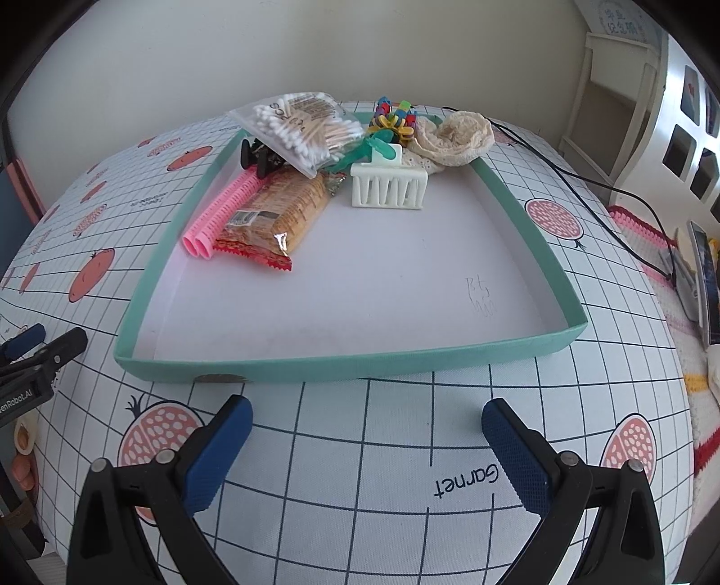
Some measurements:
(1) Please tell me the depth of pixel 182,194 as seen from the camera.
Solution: In this image, the depth of pixel 182,194 is roughly 0.223 metres.
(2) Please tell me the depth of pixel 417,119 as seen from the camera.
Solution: In this image, the depth of pixel 417,119 is roughly 0.194 metres.
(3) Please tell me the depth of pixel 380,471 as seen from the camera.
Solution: In this image, the depth of pixel 380,471 is roughly 0.100 metres.
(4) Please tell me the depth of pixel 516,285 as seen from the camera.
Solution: In this image, the depth of pixel 516,285 is roughly 0.152 metres.
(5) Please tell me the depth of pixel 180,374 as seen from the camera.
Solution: In this image, the depth of pixel 180,374 is roughly 0.103 metres.
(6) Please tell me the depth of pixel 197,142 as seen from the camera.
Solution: In this image, the depth of pixel 197,142 is roughly 0.320 metres.
